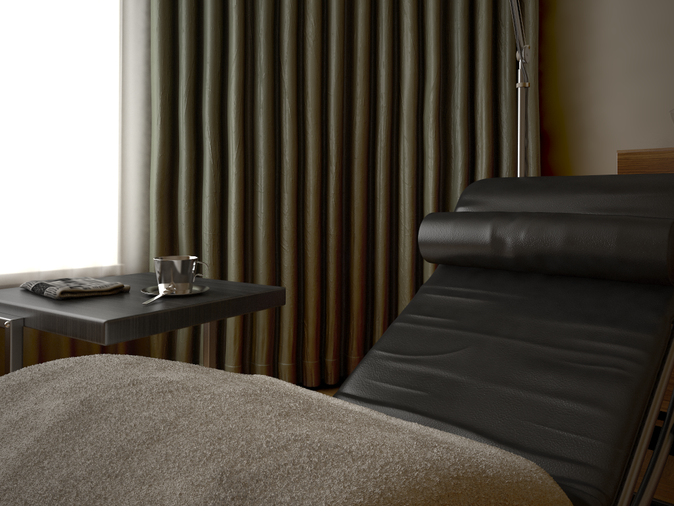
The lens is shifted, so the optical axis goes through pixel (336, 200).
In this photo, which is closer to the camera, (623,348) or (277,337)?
(623,348)

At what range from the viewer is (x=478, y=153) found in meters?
2.25

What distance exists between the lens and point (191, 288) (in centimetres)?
131

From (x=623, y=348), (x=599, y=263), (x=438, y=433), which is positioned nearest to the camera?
(x=438, y=433)

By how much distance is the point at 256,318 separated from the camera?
220cm

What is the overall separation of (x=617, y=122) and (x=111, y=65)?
1.95m

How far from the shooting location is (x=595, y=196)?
1331mm

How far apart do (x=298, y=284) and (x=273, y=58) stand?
0.87m

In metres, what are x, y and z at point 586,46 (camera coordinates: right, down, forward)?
(1.01, -0.62, 2.35)

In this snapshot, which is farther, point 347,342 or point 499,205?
point 347,342

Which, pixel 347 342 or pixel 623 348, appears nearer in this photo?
pixel 623 348

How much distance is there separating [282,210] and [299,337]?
1.66 ft

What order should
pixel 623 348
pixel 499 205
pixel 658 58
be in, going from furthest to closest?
pixel 658 58 > pixel 499 205 > pixel 623 348

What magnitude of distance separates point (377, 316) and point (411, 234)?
0.36m

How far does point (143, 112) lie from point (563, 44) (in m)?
1.73

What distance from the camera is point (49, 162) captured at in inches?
79.8

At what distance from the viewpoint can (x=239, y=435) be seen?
54cm

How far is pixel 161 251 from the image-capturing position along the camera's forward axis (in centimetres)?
221

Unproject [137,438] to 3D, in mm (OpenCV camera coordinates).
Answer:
(-184, 220, 537)

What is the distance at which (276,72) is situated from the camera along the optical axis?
2.28m

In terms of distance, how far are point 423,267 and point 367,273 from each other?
9.1 inches

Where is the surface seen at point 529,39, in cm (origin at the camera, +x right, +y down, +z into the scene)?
(75, -63, 227)

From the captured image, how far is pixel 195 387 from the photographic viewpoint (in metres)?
0.69
